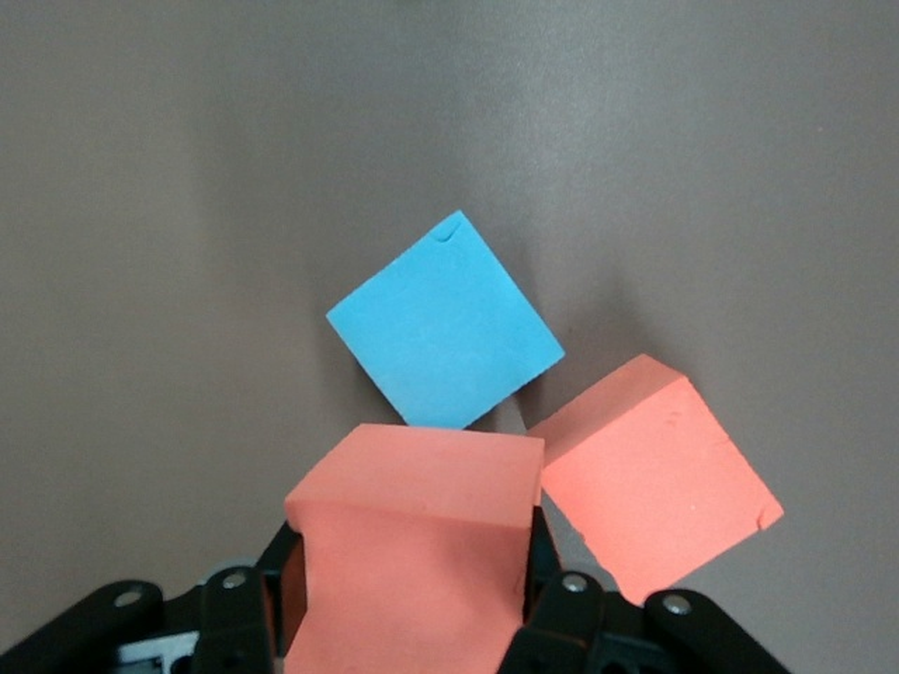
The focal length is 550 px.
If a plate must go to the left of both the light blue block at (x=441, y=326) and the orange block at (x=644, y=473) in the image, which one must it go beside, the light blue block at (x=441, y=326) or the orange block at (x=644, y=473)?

the light blue block

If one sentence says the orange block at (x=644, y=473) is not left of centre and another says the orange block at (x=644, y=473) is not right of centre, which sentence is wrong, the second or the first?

the second

